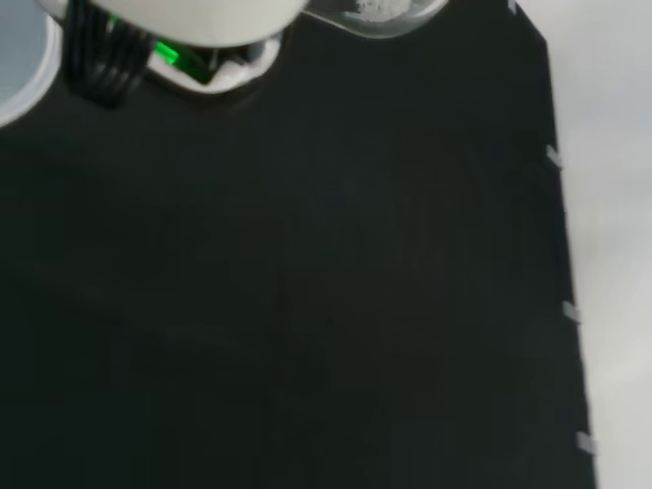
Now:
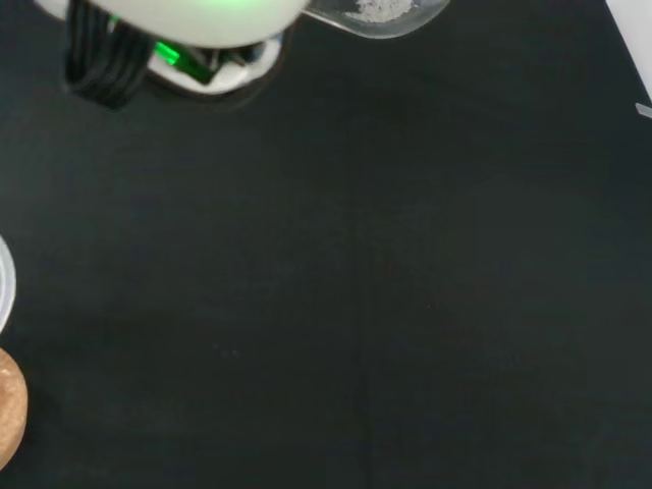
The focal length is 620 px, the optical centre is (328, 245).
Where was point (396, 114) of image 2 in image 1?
[369, 63]
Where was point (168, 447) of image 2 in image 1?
[82, 311]
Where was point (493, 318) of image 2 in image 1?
[402, 286]
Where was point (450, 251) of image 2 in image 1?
[383, 212]
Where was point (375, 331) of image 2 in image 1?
[304, 263]
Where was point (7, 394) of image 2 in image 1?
out of view
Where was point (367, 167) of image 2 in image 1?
[332, 102]
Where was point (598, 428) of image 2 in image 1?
[458, 410]
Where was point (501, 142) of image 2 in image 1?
[445, 129]
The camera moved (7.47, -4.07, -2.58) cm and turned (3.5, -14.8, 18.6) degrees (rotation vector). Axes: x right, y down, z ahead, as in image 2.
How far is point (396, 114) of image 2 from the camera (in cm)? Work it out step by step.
In image 1: (369, 63)
Lens distortion: small
With the camera's turn undone = (369, 63) rotated by (-3.5, 14.8, -18.6) degrees = (474, 67)
Parallax in x = 474 - 396 = 78 px
Pixels from centre = 474 - 328 = 146 px
Depth = (focal length * move right - pixels from centre * move ahead) / parallax = (620 * 7.47 - 146 * (-2.58)) / 78 = (4631.4 - (-376.68)) / 78 = 5008.08 / 78 = 64.2 cm
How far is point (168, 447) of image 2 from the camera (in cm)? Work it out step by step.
In image 1: (82, 311)
Lens distortion: small
With the camera's turn undone = (82, 311) rotated by (-3.5, 14.8, -18.6) degrees = (287, 391)
Parallax in x = 287 - 168 = 119 px
Pixels from centre = 287 - 328 = -41 px
Depth = (focal length * move right - pixels from centre * move ahead) / parallax = (620 * 7.47 - (-41) * (-2.58)) / 119 = (4631.4 - 105.78) / 119 = 4525.62 / 119 = 38.0 cm
